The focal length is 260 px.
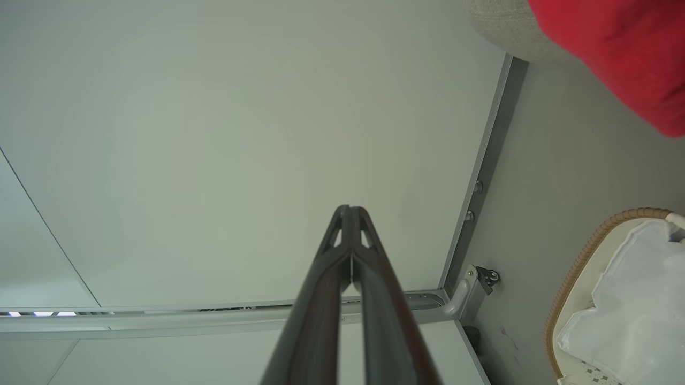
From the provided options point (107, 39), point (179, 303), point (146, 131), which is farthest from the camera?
point (179, 303)

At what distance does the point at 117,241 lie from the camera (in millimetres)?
698

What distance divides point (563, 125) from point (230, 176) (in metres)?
0.739

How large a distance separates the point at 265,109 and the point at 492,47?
1.678ft

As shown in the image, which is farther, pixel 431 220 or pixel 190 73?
pixel 431 220

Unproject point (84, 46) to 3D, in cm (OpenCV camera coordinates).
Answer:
(-50.2, -28.5, 47.8)

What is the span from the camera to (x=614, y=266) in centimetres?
32.2

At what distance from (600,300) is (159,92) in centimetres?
84.6

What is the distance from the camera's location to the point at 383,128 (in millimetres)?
624

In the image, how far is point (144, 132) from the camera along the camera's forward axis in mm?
570

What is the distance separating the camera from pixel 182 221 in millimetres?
692

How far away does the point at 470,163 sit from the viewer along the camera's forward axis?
0.688 meters

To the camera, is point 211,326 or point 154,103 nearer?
point 154,103

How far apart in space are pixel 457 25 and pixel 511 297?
66.1 cm

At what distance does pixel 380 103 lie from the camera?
0.595 m

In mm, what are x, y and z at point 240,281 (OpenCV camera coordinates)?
(-320, 281, 819)

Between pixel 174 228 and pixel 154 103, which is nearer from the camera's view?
pixel 154 103

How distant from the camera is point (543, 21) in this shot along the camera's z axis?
133 mm

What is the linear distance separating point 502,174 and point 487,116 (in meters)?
0.171

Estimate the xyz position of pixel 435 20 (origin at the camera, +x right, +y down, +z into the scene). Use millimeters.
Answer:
(189, -348, 519)

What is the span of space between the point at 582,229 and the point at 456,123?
0.332m

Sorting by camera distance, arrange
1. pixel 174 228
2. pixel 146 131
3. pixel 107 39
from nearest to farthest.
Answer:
pixel 107 39
pixel 146 131
pixel 174 228

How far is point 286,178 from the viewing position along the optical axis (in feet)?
2.187
